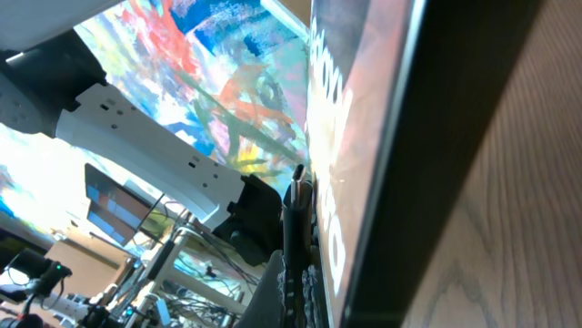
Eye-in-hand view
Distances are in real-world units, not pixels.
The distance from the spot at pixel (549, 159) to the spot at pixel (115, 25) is 1.15 m.
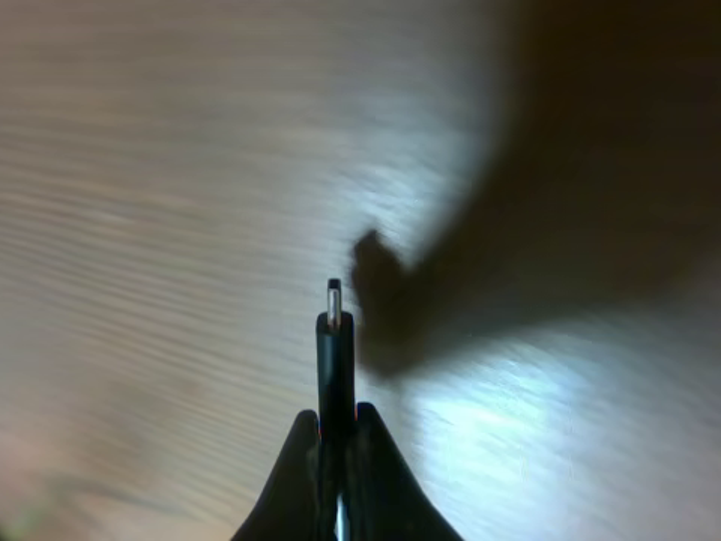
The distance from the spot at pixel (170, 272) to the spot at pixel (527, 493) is 0.10 m.
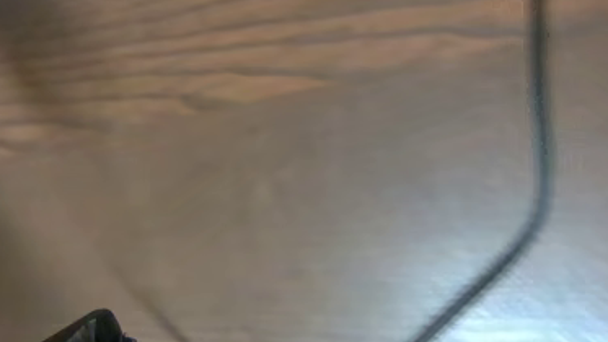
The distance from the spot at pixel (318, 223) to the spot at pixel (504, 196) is 0.11 m.
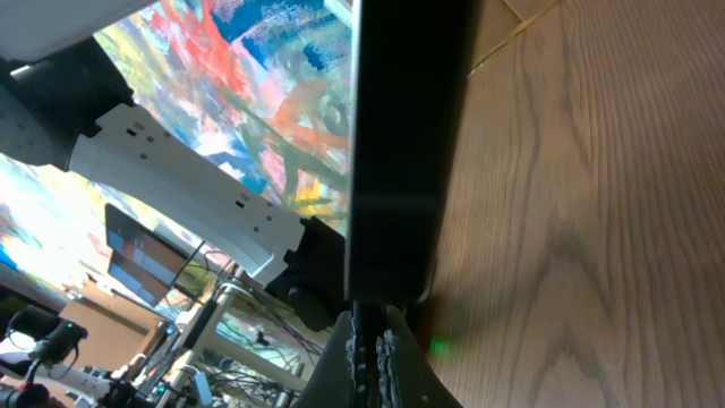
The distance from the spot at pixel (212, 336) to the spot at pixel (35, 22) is 1.35 m.
